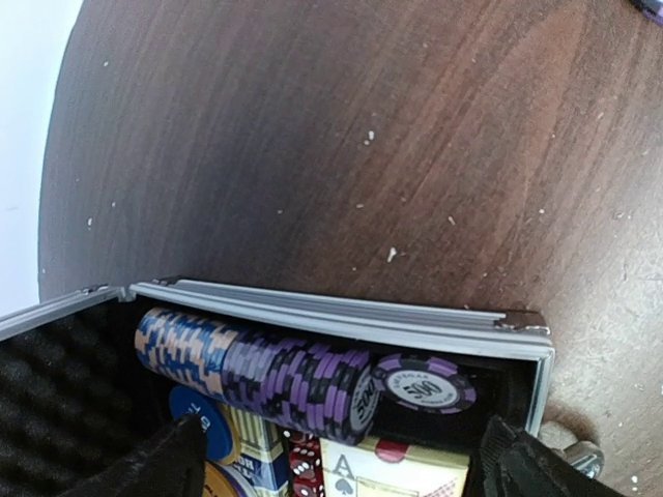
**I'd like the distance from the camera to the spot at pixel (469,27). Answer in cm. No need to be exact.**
Looks like 11cm.

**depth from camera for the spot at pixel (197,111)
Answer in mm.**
172mm from the camera.

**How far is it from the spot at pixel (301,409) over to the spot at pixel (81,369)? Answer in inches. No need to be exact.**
Approximately 5in.

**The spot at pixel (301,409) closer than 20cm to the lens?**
Yes

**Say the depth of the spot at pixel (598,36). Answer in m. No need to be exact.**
It's roughly 0.08m from the lens.

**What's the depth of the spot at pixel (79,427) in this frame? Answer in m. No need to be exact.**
Around 0.15m.

